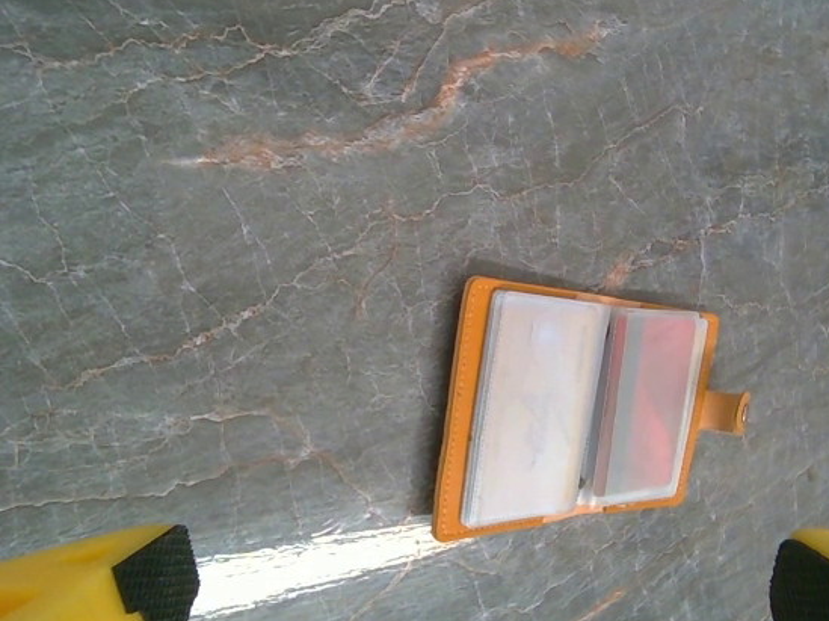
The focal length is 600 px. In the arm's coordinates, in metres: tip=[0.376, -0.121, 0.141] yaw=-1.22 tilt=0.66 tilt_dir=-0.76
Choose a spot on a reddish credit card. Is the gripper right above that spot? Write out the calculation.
Reddish credit card: pixel (653, 404)
Going straight down, the gripper lands at: (269, 384)
Gap right in the picture ~ 0.175 m
Gap up in the picture ~ -0.034 m
Picture right, in the arm's axes = (cos(yaw), sin(yaw)) = (cos(-1.22), sin(-1.22)) = (0.344, -0.939)
Picture up, in the arm's axes = (-sin(yaw), cos(yaw)) = (0.939, 0.344)
Move = gap right * picture right + gap up * picture up = 0.175 * (0.344, -0.939) + (-0.034) * (0.939, 0.344) = (0.028, -0.176) m
Target = tip + move = (0.376, -0.121) + (0.028, -0.176) = (0.404, -0.297) m
Length of the move = sqrt(0.028**2 + (-0.176)**2) = 0.178 m
Lined up (within 0.02 m)? 0.178 >= 0.02, so no
